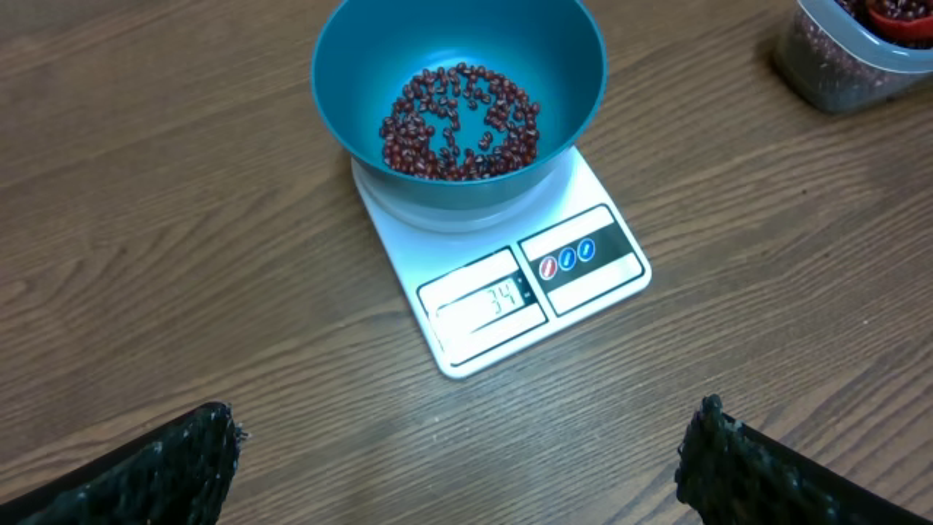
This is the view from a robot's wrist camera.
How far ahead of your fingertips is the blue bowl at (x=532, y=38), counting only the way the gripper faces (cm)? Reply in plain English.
Estimated 28.1 centimetres.
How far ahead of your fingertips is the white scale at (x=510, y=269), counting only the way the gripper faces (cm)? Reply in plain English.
Estimated 20.2 centimetres.
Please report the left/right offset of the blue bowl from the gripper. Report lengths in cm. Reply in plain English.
4.4 centimetres to the right.
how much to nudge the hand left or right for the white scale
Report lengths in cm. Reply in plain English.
Best guess: 2.8 centimetres to the right.
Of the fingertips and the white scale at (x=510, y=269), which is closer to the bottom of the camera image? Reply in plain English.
The fingertips are nearer the bottom of the camera image than the white scale at (x=510, y=269).
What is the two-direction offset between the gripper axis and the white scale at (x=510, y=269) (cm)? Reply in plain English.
Shift 2.8 centimetres to the right and 6.5 centimetres down.
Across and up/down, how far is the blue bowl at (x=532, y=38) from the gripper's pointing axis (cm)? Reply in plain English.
To line the gripper up with the blue bowl at (x=532, y=38) in its own frame, it should move 4.4 centimetres to the right and 6.8 centimetres up.
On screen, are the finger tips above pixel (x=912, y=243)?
No.
